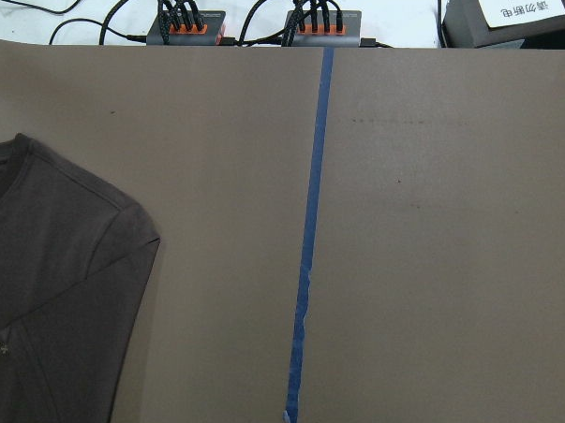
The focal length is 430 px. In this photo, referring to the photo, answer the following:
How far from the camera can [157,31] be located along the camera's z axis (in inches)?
21.29

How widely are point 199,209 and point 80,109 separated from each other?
6.90 inches

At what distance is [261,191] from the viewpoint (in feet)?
1.32

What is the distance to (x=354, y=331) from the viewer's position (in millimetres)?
363

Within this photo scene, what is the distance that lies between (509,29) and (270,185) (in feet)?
0.98

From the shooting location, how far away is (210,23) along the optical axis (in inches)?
21.34

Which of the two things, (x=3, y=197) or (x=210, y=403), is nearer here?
(x=210, y=403)

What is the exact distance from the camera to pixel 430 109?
0.40 meters

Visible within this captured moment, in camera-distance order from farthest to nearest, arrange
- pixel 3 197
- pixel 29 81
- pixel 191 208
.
pixel 29 81 → pixel 3 197 → pixel 191 208

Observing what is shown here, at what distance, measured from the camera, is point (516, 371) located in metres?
0.34

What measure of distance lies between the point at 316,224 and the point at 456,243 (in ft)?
0.40

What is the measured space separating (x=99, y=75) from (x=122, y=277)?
8.62 inches

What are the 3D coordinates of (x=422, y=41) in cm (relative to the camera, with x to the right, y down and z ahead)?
(17.1, -20.9, 52.9)

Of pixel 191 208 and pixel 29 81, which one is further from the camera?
pixel 29 81

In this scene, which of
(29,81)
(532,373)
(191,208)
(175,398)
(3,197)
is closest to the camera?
(532,373)

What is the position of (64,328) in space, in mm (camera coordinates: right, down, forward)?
(-199, 107, 397)

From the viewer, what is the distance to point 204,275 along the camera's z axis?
392 millimetres

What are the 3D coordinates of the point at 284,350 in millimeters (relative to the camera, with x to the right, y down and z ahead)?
(2, 117, 367)

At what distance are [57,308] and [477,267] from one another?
376 mm

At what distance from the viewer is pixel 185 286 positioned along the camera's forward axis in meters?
0.39

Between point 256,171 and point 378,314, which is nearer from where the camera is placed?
point 378,314

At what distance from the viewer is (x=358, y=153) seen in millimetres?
400

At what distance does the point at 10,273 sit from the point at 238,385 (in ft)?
0.81
